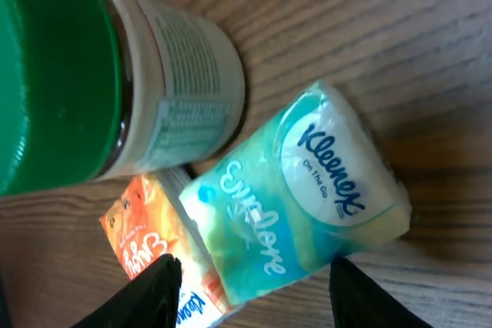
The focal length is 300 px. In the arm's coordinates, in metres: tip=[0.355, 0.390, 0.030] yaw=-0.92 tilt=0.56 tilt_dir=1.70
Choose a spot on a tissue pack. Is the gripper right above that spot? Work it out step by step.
Tissue pack: at (292, 195)
Going straight down, the gripper lands at: (270, 262)
Offset right in the picture ≈ 0.007 m
Offset up in the picture ≈ 0.024 m
Picture right, in the arm's axes = (cos(yaw), sin(yaw)) = (cos(-0.92), sin(-0.92)) = (0.606, -0.796)
Picture up, in the arm's axes = (-sin(yaw), cos(yaw)) = (0.796, 0.606)
Move = offset right × picture right + offset up × picture up = 0.007 × (0.606, -0.796) + 0.024 × (0.796, 0.606) = (0.023, 0.009) m
New position = tip + move = (0.355, 0.390) + (0.023, 0.009) = (0.378, 0.399) m
Distance to move = √(0.023² + 0.009²) = 0.025 m
Lined up (within 0.02 m)? 0.025 ≥ 0.02, so no
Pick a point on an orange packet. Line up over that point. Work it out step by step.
Orange packet: at (141, 240)
Going straight down, the gripper lands at: (270, 262)
Offset right in the picture ≈ -0.064 m
Offset up in the picture ≈ -0.007 m (as if seen from straight overhead; perspective puts the point's pixel above the landing spot)
Picture right, in the arm's axes = (cos(yaw), sin(yaw)) = (cos(-0.92), sin(-0.92)) = (0.606, -0.796)
Picture up, in the arm's axes = (-sin(yaw), cos(yaw)) = (0.796, 0.606)
Move = offset right × picture right + offset up × picture up = -0.064 × (0.606, -0.796) + (-0.007) × (0.796, 0.606) = (-0.044, 0.047) m
New position = tip + move = (0.355, 0.390) + (-0.044, 0.047) = (0.311, 0.437) m
Distance to move = √((-0.044)² + 0.047²) = 0.064 m
Already lined up (within 0.02 m)? 0.064 ≥ 0.02, so no
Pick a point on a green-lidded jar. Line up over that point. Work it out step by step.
Green-lidded jar: at (56, 91)
Going straight down, the gripper lands at: (270, 262)
Offset right in the picture ≈ -0.028 m
Offset up in the picture ≈ 0.054 m
Picture right, in the arm's axes = (cos(yaw), sin(yaw)) = (cos(-0.92), sin(-0.92)) = (0.606, -0.796)
Picture up, in the arm's axes = (-sin(yaw), cos(yaw)) = (0.796, 0.606)
Move = offset right × picture right + offset up × picture up = -0.028 × (0.606, -0.796) + 0.054 × (0.796, 0.606) = (0.026, 0.055) m
New position = tip + move = (0.355, 0.390) + (0.026, 0.055) = (0.381, 0.445) m
Distance to move = √(0.026² + 0.055²) = 0.061 m
Already lined up (within 0.02 m)? 0.061 ≥ 0.02, so no
